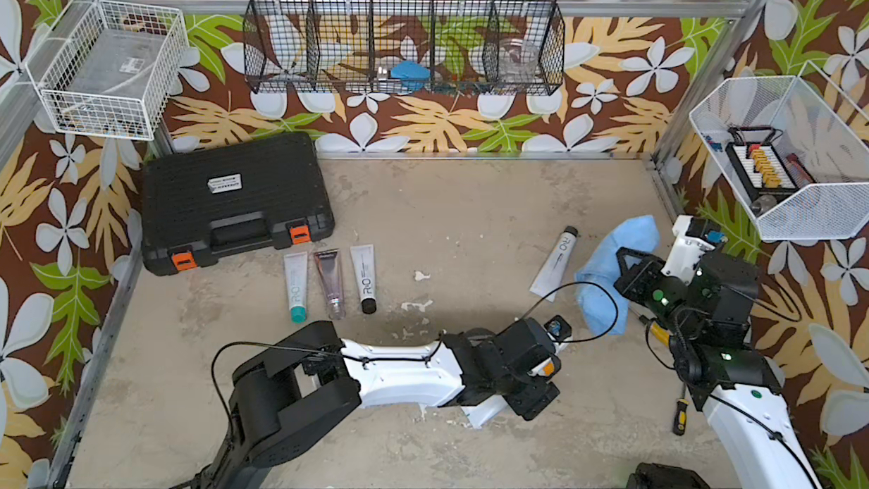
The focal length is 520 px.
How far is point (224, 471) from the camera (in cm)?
57.3
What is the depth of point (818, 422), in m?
0.810
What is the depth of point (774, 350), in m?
0.909
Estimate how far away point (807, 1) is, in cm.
83.5
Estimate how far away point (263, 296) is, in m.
1.004
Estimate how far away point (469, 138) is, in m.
1.241
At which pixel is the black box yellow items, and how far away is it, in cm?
(753, 151), 86.3 cm
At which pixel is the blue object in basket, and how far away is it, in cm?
(411, 75), 96.4 cm
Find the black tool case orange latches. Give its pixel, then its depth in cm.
(205, 205), 105.9 cm
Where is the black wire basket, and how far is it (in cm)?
(313, 38), 99.2 cm
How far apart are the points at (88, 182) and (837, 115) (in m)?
1.230
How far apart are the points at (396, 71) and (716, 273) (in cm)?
62.0
